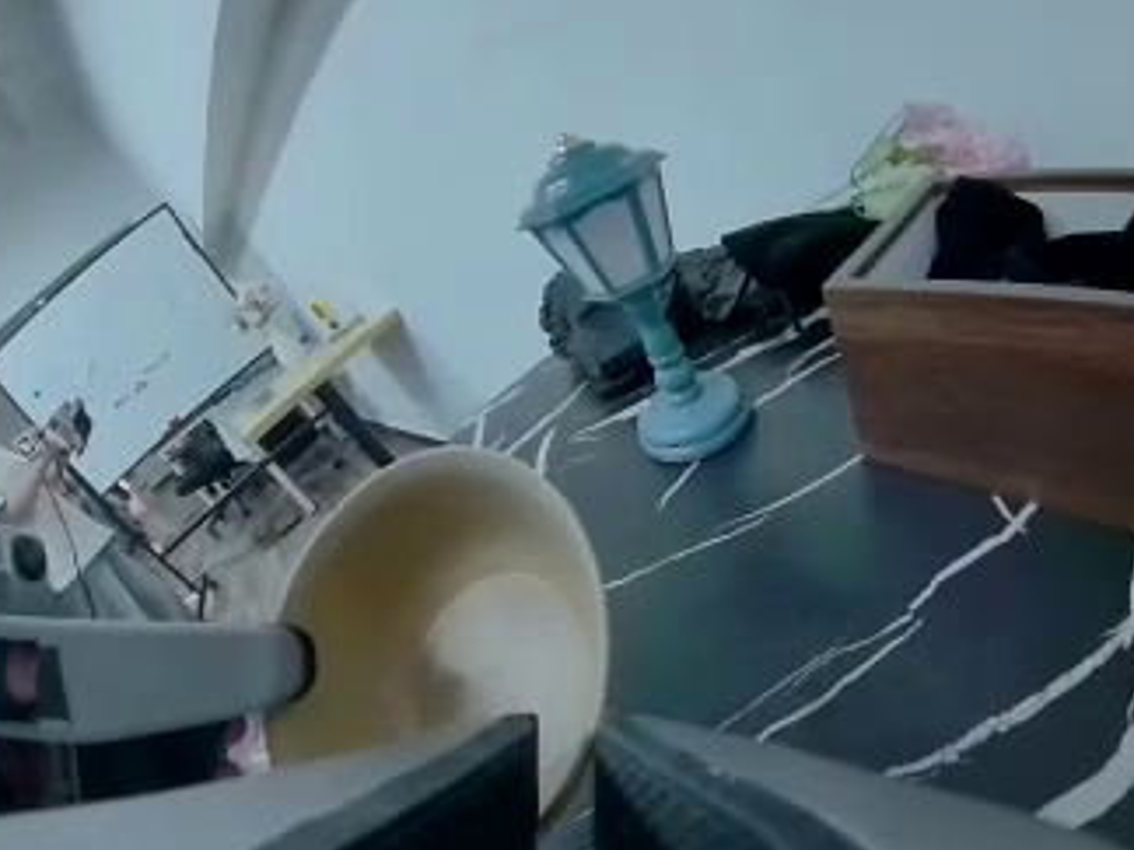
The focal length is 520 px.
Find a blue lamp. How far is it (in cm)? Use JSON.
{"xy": [603, 204], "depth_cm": 23.2}
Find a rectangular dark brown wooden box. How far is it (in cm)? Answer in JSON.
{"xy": [981, 397], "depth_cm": 16.8}
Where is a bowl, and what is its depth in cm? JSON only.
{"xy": [446, 596], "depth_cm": 15.8}
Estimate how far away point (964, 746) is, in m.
0.13
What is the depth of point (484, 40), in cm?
62.8
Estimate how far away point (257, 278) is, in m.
2.47
